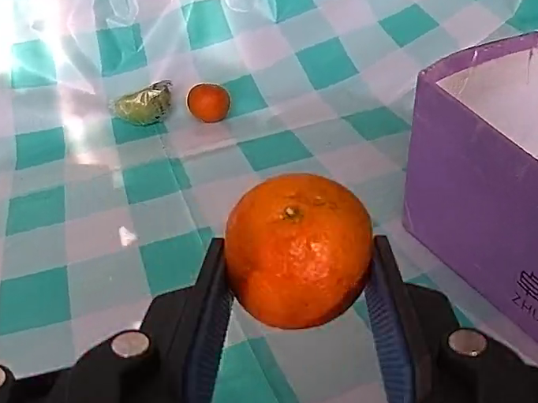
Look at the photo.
Q1. If the fruit seen at (x=209, y=100) is to end up where the orange seen at (x=297, y=235) is now, must it go right or left in the camera view?
A1. right

Q2. Flicking between left and right images of a stereo camera here, which would appear to jump more: the fruit seen at (x=209, y=100) or the orange seen at (x=297, y=235)?
A2. the orange

Q3. If the picture loses rows of pixels from its bottom, does the fruit seen at (x=209, y=100) outlast the orange seen at (x=297, y=235)?
A3. yes

Q4. If some code reports x(the orange seen at (x=297, y=235)) > x(the fruit seen at (x=209, y=100)) for this photo, which way across the image, left or right, does its x-axis run?
A4. right

Q5. Moving the fruit seen at (x=209, y=100) and the orange seen at (x=297, y=235) only sideways so that one eclipses the other as seen from the camera, which gets eclipsed, the orange seen at (x=297, y=235) or the fruit seen at (x=209, y=100)?
A5. the fruit

